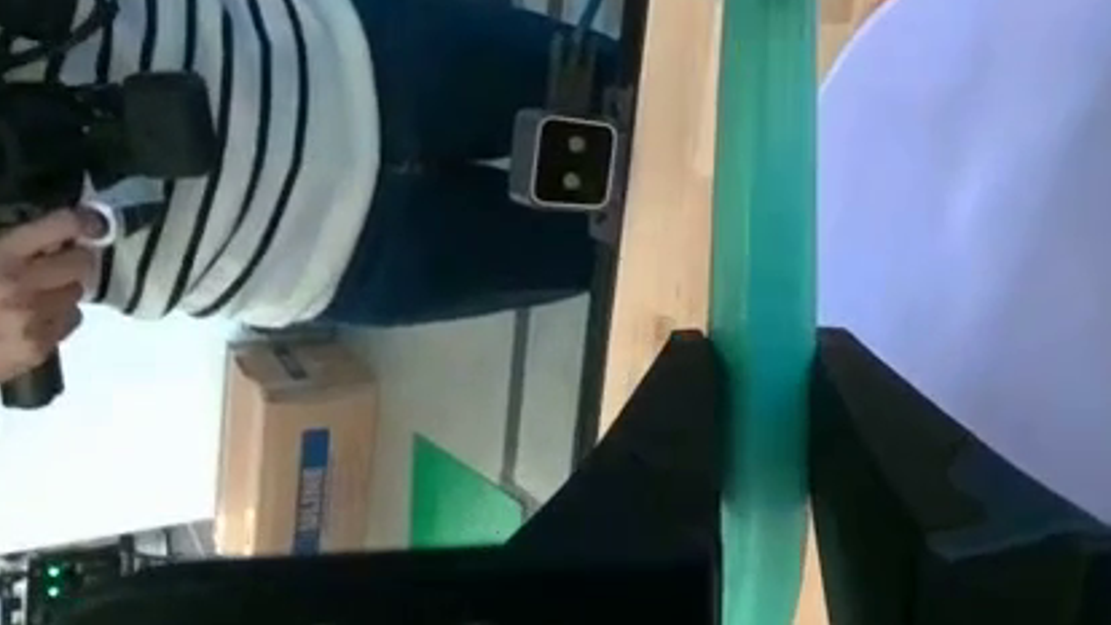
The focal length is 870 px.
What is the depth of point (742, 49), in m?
0.10
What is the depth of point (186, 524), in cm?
329.6
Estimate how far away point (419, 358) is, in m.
2.74
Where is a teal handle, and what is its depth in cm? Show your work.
Pixel: (768, 84)
Endpoints: (709, 325), (814, 326)
Size in pixels = sqrt((814 - 709)**2 + (326 - 325)**2) = 105 px
Actual size ~ 1.2 cm
Depth = focal length * actual size / size in pixels = 870 * 1.2 / 105 = 9.9 cm
